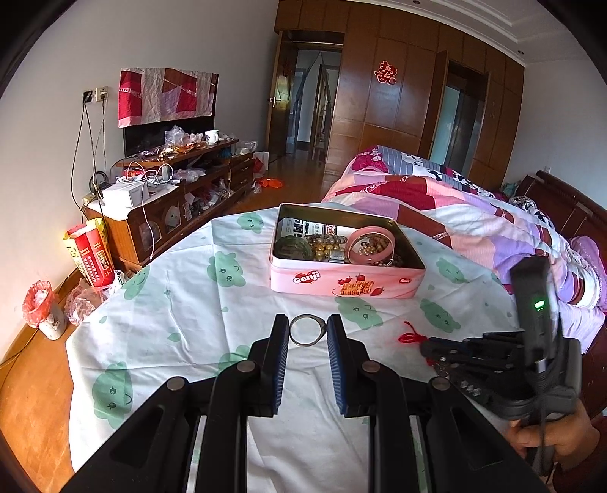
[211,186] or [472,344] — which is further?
[211,186]

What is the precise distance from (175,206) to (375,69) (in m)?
2.802

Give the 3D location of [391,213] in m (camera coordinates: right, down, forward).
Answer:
(0.239, -0.133, 0.616)

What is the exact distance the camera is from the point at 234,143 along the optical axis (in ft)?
5.030

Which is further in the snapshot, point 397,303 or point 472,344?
point 397,303

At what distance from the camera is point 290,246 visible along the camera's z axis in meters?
0.345

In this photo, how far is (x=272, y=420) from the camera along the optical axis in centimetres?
15.1

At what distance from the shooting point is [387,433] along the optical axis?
47mm

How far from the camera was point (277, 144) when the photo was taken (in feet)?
10.569

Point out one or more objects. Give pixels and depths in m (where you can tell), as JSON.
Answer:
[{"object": "silver ring", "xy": [306, 331]}, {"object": "quilted bed", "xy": [455, 212], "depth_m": 0.696}, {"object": "tablecloth", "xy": [182, 303], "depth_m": 0.226}, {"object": "cluttered wooden cabinet", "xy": [178, 197], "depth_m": 1.148}, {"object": "pink bangle", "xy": [370, 245]}]

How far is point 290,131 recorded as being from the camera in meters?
3.666

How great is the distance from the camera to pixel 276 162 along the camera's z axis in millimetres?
3245

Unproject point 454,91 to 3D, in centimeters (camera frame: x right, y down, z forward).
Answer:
(235.2, -269.3, 240.4)

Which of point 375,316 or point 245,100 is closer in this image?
point 375,316

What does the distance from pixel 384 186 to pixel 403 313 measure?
2.377 ft

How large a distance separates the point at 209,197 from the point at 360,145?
215.6cm

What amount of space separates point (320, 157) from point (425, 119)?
1.868 m

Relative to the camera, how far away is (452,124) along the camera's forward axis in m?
2.736
